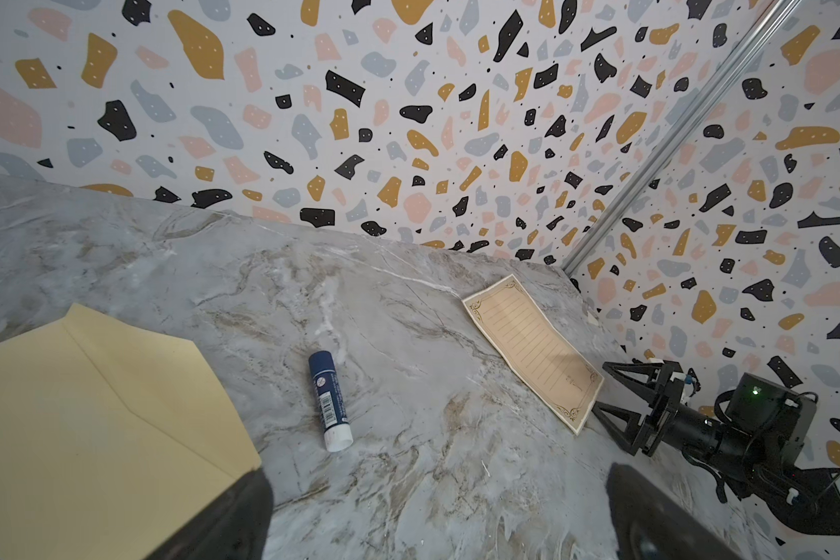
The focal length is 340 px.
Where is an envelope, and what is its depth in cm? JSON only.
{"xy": [105, 437], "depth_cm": 26.5}
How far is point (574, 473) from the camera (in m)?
0.45
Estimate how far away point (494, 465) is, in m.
0.41
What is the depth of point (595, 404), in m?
0.56
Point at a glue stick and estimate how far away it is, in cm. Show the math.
Pixel: (320, 361)
Edges: (319, 351), (341, 449)
Span in the image = √((341 - 319)² + (449 - 351)²) = 100 px
Actual span ≈ 9.9 cm
Depth = focal length × actual span / span in the image = 340 × 9.9 / 100 = 33.7 cm
